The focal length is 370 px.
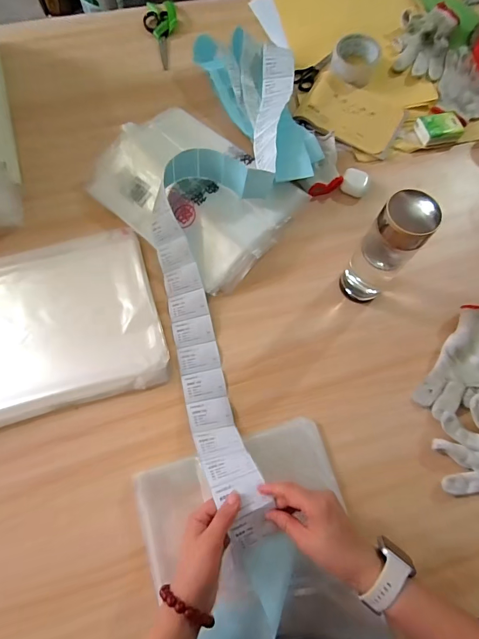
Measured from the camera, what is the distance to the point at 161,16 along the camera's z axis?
76.6 centimetres

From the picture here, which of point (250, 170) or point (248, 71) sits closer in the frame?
point (250, 170)

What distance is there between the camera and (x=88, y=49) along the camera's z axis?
73.4 cm

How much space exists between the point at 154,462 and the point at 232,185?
0.429 meters

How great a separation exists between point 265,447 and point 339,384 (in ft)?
0.473

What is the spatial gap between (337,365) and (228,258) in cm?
23.3

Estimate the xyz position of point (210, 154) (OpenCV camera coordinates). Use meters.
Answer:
(-0.044, -0.252, 0.560)

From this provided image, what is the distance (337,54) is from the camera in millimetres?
700

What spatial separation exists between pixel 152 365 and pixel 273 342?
180mm

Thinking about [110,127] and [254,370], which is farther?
[110,127]

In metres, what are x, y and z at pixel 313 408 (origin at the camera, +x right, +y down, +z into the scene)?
(0.106, 0.128, 0.524)

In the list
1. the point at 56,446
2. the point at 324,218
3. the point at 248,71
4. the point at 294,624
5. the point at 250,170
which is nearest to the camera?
the point at 294,624

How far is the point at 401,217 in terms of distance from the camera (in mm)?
431

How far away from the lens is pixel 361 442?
1.653ft

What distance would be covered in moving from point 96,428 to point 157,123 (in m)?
0.514

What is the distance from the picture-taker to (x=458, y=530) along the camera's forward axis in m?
0.463

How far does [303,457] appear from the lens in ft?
1.607

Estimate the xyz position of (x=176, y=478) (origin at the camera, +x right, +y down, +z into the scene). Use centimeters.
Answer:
(-8.0, 20.3, 46.8)

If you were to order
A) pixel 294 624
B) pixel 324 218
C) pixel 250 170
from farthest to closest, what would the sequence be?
pixel 324 218
pixel 250 170
pixel 294 624

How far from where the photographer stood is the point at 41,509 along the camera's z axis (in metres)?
0.460

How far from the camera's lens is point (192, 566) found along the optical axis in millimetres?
358

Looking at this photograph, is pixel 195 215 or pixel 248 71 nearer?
pixel 195 215

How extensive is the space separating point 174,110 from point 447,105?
0.521 metres
